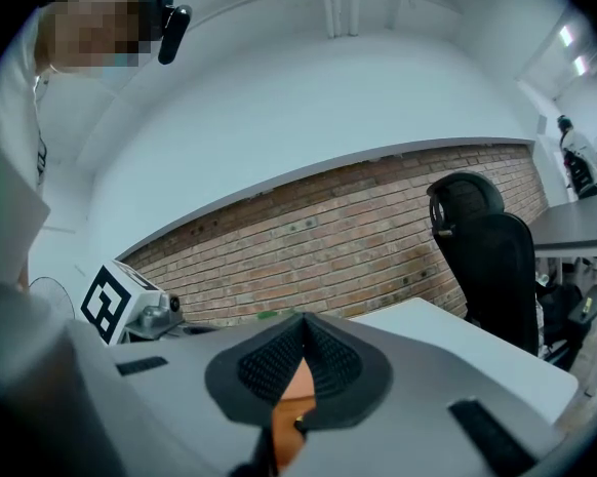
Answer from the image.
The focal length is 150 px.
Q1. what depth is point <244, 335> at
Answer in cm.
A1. 7.1 centimetres

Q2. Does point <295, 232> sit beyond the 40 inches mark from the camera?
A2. Nope

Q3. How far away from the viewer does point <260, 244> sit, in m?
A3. 0.816 metres

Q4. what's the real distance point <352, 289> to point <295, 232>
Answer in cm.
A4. 40.1 centimetres

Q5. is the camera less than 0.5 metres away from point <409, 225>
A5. Nope

